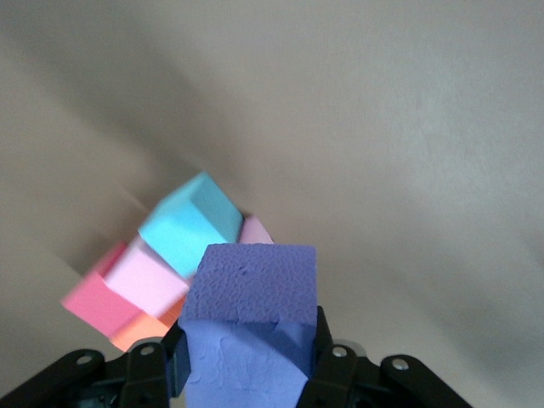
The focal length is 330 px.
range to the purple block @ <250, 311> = 13 cm.
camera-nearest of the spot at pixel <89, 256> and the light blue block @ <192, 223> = The light blue block @ <192, 223>.
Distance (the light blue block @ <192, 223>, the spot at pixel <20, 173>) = 20 cm.
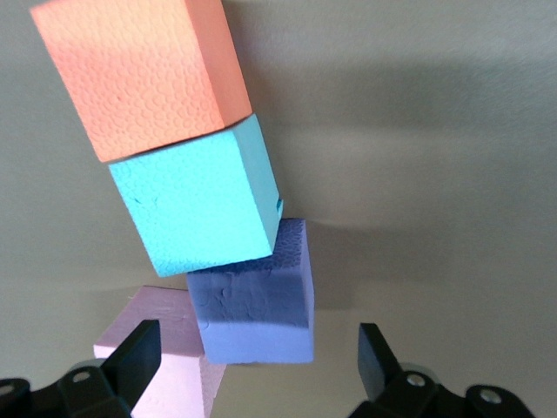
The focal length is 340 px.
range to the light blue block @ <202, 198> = 15 cm.
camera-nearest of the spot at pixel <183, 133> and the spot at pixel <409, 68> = The spot at pixel <183, 133>.
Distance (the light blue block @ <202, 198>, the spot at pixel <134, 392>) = 8 cm.
